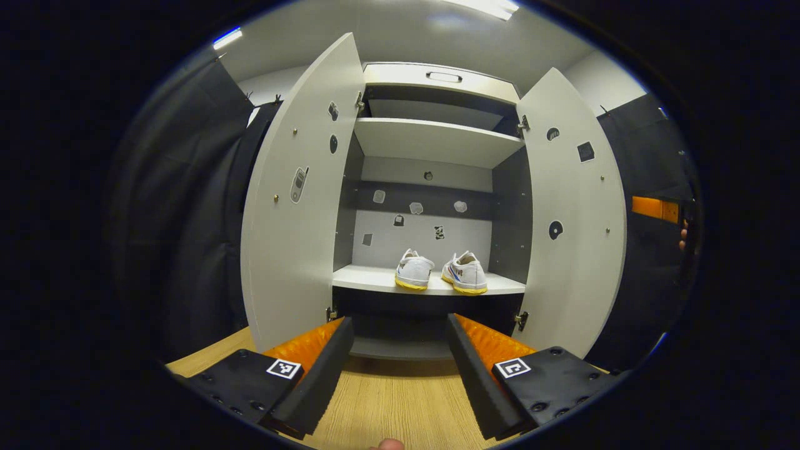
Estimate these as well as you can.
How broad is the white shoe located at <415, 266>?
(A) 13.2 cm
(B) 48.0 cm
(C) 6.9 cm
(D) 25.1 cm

C

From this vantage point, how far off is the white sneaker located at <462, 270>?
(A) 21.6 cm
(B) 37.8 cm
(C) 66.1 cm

B

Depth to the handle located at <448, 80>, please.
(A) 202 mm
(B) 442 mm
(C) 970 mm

B

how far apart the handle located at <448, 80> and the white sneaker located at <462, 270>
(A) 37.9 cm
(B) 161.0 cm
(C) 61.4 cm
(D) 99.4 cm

C

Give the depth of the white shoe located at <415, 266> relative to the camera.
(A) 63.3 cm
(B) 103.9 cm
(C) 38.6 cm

C

